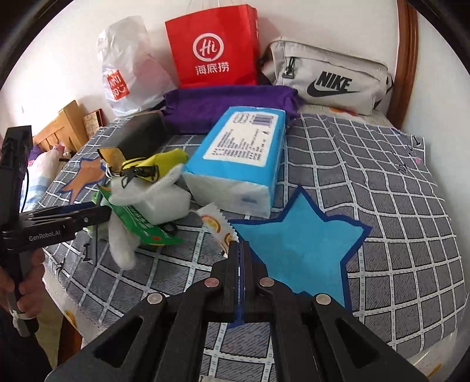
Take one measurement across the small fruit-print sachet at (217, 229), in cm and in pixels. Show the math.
Real size ≈ 1.7 cm
Edges: (211, 234), (228, 222)
Size in pixels = √((228 − 211)² + (234 − 222)²) = 21 px
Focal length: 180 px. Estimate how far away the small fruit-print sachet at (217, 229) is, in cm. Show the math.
Depth = focal length × real size / size in pixels = 180 × 1.7 / 21 = 14.6 cm
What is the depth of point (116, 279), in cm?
15.9
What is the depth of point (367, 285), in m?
0.13
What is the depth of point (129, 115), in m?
0.47
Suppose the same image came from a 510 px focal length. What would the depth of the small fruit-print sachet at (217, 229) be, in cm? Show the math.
Depth = focal length × real size / size in pixels = 510 × 1.7 / 21 = 41.3 cm
